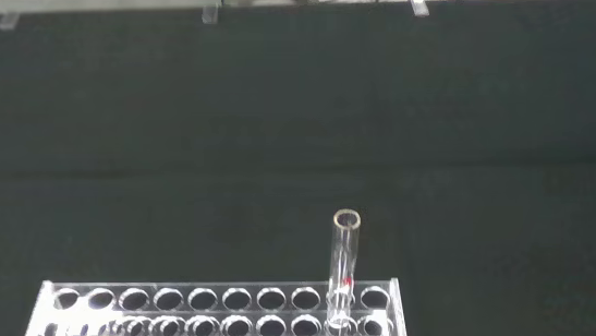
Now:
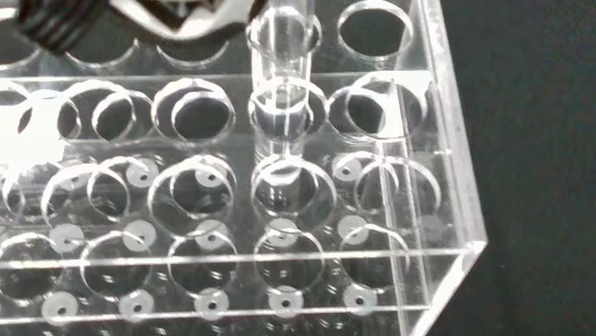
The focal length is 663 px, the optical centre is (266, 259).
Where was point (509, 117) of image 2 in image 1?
[444, 327]
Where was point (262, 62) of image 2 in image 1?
[331, 309]
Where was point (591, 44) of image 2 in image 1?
[486, 293]
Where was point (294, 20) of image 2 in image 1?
[345, 294]
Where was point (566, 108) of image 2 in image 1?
[472, 324]
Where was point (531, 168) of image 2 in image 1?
out of view
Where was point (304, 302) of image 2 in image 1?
out of view
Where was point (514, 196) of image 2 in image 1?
out of view
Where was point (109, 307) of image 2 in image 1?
out of view
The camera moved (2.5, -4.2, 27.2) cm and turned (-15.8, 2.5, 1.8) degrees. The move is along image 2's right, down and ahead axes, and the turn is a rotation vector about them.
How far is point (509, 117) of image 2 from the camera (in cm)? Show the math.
In image 1: (444, 327)
Lens distortion: small
With the camera's turn undone = (444, 327) rotated by (15.8, -2.5, -1.8) degrees = (414, 138)
Disparity in x = 414 - 509 = -95 px
Pixels from centre = 414 - 266 = 148 px
Depth = (focal length × move right - pixels from centre × move ahead) / disparity = (663 × 2.5 - 148 × 27.2) / (-95) = (1657.5 - 4025.6) / (-95) = -2368.1 / (-95) = 24.9 cm
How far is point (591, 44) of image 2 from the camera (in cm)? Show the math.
In image 1: (486, 293)
Lens distortion: small
With the camera's turn undone = (486, 293) rotated by (15.8, -2.5, -1.8) degrees = (457, 102)
Disparity in x = 457 - 591 = -134 px
Pixels from centre = 457 - 266 = 191 px
Depth = (focal length × move right - pixels from centre × move ahead) / disparity = (663 × 2.5 - 191 × 27.2) / (-134) = (1657.5 - 5195.2) / (-134) = -3537.7 / (-134) = 26.4 cm
